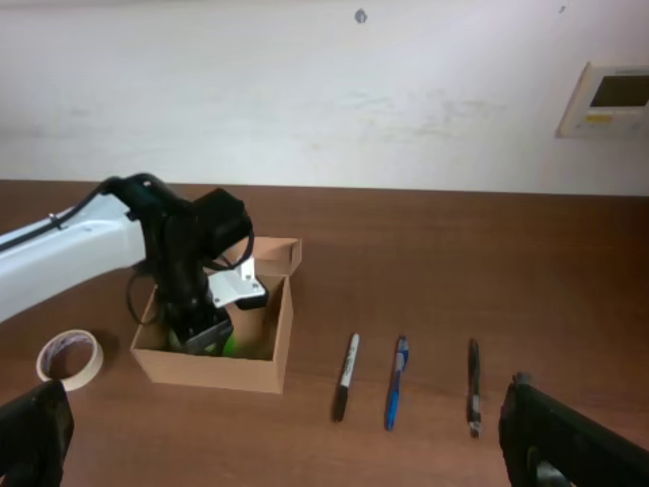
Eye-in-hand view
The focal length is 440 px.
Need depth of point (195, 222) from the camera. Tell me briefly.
Somewhere near 42.9 cm.
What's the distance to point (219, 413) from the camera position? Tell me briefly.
59.3 cm from the camera.
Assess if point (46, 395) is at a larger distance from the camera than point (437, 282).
No.
